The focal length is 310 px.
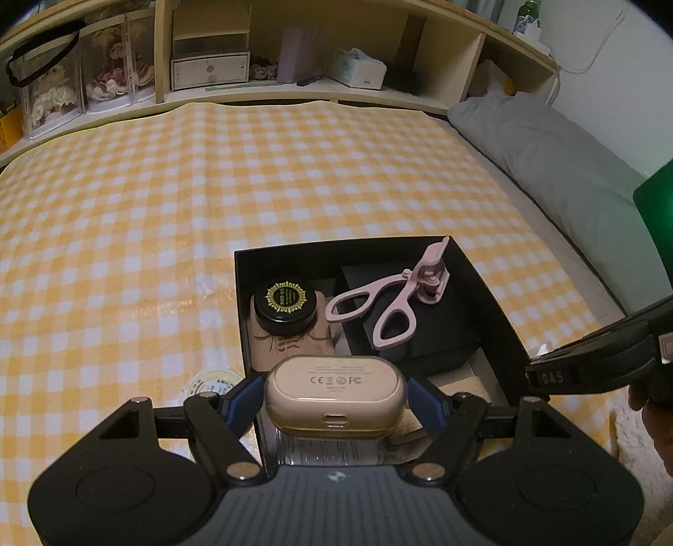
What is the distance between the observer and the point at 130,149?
0.368m

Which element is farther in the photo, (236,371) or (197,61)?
(197,61)

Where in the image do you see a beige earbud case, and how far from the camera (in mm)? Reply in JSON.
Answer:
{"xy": [335, 393], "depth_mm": 142}

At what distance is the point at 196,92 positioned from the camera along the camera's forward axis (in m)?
0.480

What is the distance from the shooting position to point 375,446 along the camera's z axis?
21.3cm

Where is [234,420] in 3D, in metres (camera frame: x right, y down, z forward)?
(-0.037, 0.042, 0.106)

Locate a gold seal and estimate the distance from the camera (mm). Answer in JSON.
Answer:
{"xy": [286, 309], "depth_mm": 236}

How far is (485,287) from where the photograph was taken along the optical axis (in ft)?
0.796

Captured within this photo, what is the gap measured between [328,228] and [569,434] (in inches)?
12.62

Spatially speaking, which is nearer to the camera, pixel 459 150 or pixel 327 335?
pixel 327 335

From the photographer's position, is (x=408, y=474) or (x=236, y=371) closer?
(x=408, y=474)

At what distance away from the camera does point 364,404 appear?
0.139 m

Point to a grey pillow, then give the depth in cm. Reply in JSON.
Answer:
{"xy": [547, 156], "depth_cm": 47.8}

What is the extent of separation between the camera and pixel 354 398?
14.0cm

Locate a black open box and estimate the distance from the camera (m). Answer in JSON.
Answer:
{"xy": [484, 290], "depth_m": 0.244}

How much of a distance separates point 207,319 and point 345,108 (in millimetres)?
515

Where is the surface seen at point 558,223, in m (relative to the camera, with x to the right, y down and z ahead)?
(0.430, -0.160, 0.479)

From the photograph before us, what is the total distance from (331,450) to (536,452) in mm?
172

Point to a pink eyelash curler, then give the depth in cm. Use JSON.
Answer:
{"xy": [404, 297], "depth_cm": 23.0}

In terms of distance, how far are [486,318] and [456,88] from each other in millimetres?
708

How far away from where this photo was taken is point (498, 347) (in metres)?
0.235

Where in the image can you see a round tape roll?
(208, 384)

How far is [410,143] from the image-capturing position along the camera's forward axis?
0.518m
